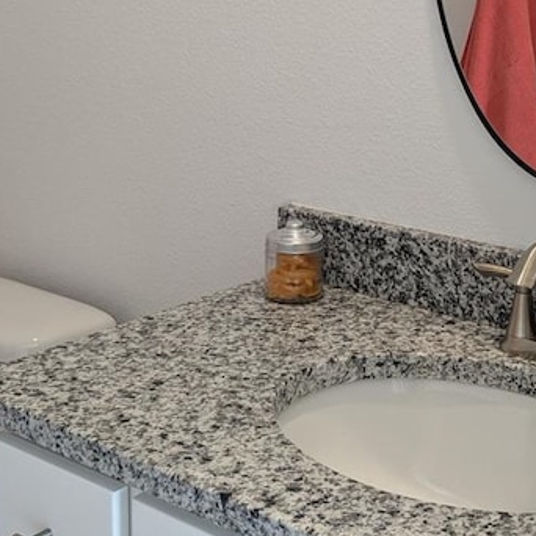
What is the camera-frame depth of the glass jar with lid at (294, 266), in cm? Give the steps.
Opposite edges: (294, 217), (294, 304)
True size parallel to the image plane ≈ 10.2 cm
Apparent size = 304 − 217 = 87 px
Focal length ≈ 1100 px
Depth = focal length × true size / apparent size = 1100 × 10.2 / 87 = 129.0 cm
